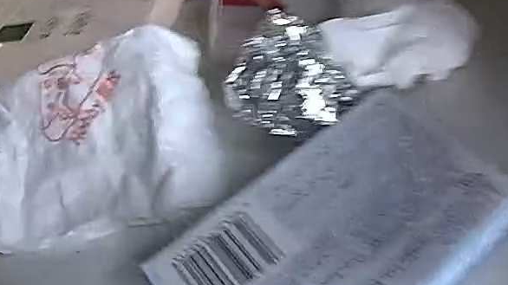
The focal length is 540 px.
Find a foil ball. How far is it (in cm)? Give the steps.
Pixel: (284, 77)
Edge pixels: (242, 48), (342, 114)
Size in pixels = √((342 − 242)² + (114 − 48)²) = 120 px
Real size ≈ 4.2 cm
Depth = focal length × real size / size in pixels = 540 × 4.2 / 120 = 18.9 cm
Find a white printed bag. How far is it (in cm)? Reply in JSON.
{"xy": [99, 129], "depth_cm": 19.5}
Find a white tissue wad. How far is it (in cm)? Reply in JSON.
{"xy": [402, 42], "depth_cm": 19.6}
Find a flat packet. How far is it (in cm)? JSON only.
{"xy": [334, 242], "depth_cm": 15.4}
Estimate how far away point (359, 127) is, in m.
0.18
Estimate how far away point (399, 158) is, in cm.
16.9
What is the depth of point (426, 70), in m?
0.20
